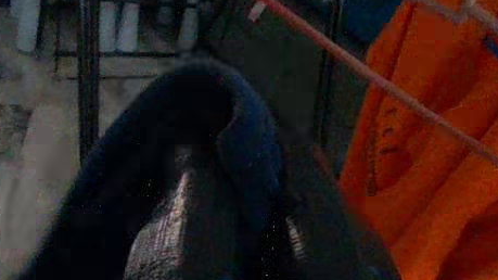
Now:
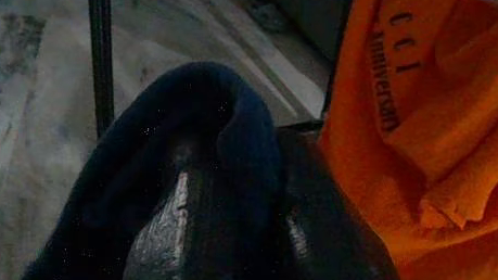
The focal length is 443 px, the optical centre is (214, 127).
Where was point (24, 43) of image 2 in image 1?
[11, 132]
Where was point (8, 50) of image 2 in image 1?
out of view
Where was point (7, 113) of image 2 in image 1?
out of view
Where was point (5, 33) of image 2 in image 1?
out of view
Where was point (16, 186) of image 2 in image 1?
out of view
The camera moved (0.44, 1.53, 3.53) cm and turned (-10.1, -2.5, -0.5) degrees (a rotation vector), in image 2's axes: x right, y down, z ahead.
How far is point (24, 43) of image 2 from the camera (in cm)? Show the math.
Same point in image 1: (11, 132)
Lens distortion: small
Corrected for the turn = (11, 132) rotated by (10.1, 2.5, 0.5) degrees = (32, 52)
Shift in y = 52 - 43 = 9 px, too small to triangulate
Depth ≈ 103.4 cm
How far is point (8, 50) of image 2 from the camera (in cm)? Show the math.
Same point in image 1: out of view, so can't triangulate
Depth ≈ 100.8 cm
